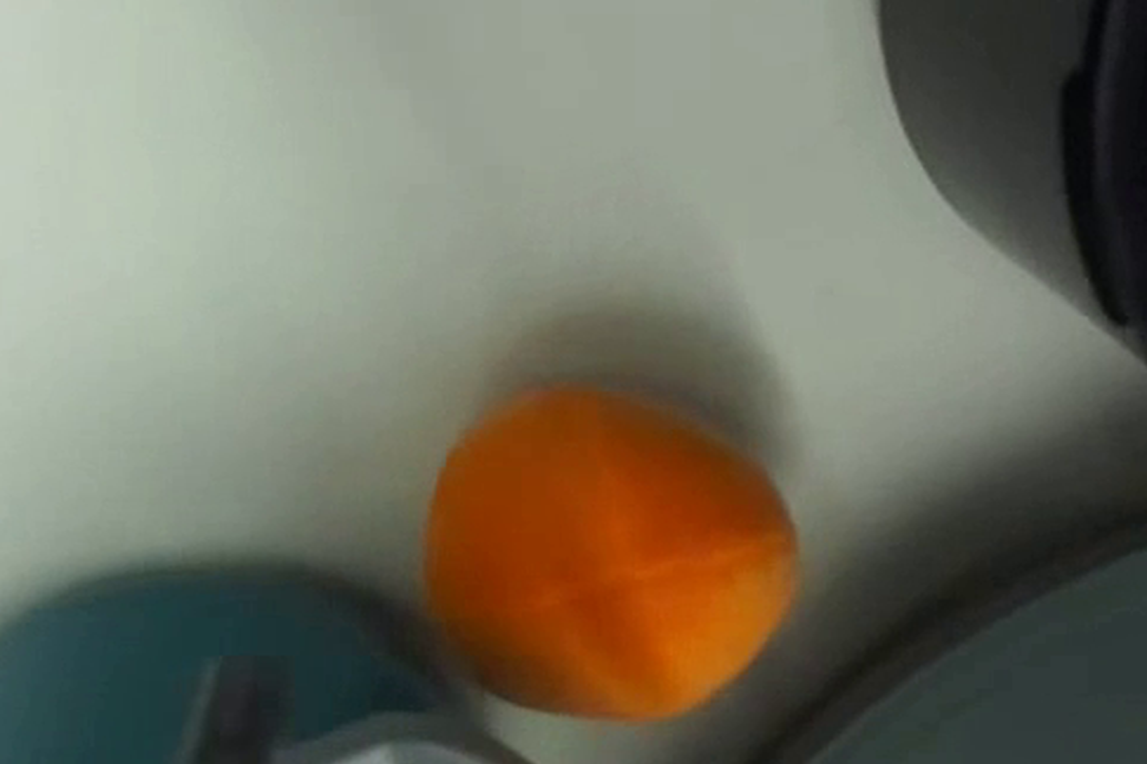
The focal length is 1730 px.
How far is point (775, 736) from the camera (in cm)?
33.0
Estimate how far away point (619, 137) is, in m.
0.278
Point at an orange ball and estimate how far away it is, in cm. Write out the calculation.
Location: (612, 536)
Opposite edges: (431, 514), (788, 603)
Size in pixels = √((788 - 431)² + (603 - 514)²) = 368 px
Real size ≈ 5.8 cm
Depth = focal length · real size / size in pixels = 1730 · 5.8 / 368 = 27.3 cm
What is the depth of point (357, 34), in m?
0.266
